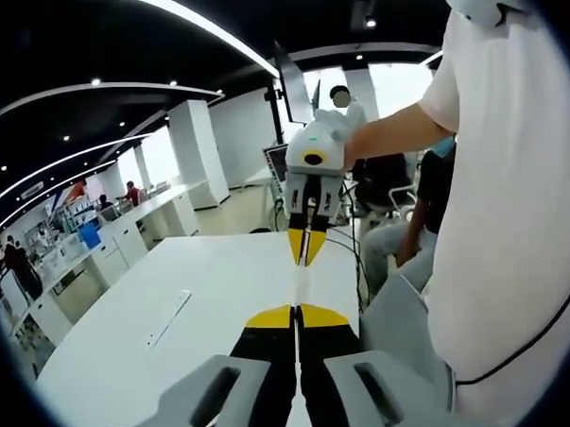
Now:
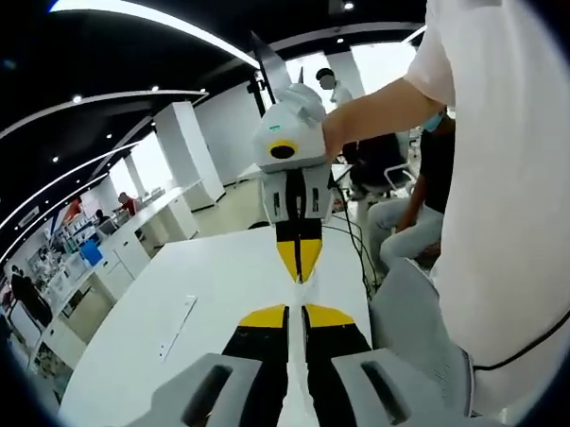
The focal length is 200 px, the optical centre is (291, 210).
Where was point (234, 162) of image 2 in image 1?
[242, 167]
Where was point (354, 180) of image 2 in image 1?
[359, 198]
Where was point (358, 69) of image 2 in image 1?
[374, 88]
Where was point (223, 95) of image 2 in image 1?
[238, 99]
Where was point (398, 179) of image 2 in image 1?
[402, 201]
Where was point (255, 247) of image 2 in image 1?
[257, 251]
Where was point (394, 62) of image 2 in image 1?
[410, 84]
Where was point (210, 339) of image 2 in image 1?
[203, 335]
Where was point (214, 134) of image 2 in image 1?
[225, 136]
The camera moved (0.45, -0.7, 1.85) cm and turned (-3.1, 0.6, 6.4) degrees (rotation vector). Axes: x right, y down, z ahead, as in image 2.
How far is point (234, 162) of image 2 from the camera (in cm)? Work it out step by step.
Match in image 1: (242, 167)
Lens distortion: small
Corrected for the turn = (242, 167) rotated by (3.1, -0.6, -6.4) degrees = (234, 161)
Shift in y = 161 − 162 = -1 px, too small to triangulate
Estimated depth ≈ 485.2 cm
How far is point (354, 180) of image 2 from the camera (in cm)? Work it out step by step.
Match in image 1: (359, 198)
Lens distortion: small
Corrected for the turn = (359, 198) rotated by (3.1, -0.6, -6.4) degrees = (355, 180)
Shift in x = 355 − 354 = 1 px, too small to triangulate
Estimated depth ≈ 215.9 cm
